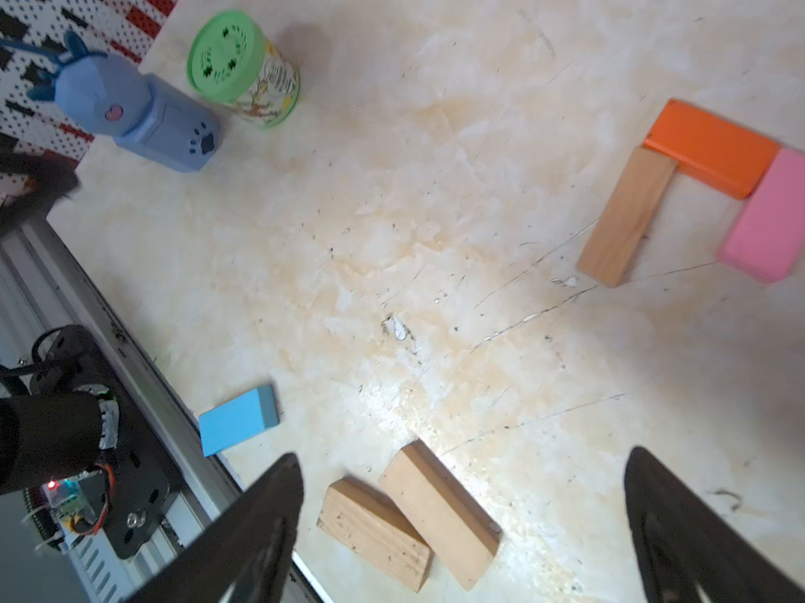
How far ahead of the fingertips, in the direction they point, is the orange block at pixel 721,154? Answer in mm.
That'd be 143 millimeters.
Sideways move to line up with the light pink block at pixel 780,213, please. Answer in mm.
163 millimeters right.
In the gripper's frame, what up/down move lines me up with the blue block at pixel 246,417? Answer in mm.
The gripper should go 121 millimeters down.
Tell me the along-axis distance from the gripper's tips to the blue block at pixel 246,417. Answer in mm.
The blue block at pixel 246,417: 130 millimeters.
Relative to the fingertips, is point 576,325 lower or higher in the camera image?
Point 576,325 is higher in the camera image.
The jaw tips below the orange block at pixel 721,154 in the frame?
Yes.
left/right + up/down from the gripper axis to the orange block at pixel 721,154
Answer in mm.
You'd move 142 millimeters right and 50 millimeters up.
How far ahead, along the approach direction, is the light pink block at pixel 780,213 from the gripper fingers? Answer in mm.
Approx. 118 millimeters.
